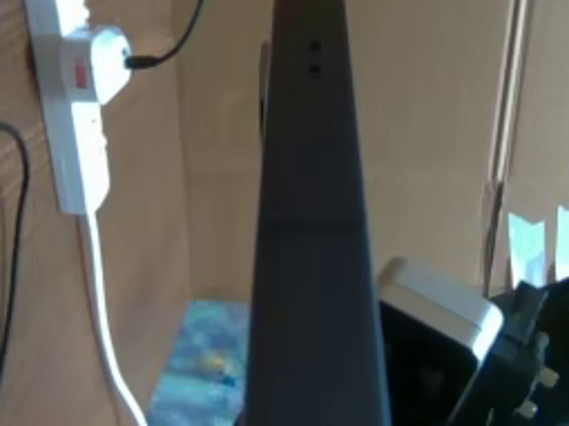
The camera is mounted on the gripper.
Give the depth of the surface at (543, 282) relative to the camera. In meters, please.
Roughly 1.049 meters
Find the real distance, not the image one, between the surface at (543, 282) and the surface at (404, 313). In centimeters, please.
Roughly 89.3 centimeters
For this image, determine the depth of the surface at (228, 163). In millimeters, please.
Roughly 1012 millimeters
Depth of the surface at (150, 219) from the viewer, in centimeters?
Roughly 86.1 centimeters
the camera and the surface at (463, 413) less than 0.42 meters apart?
Yes
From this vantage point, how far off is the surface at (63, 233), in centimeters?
Roughly 61.0 centimeters
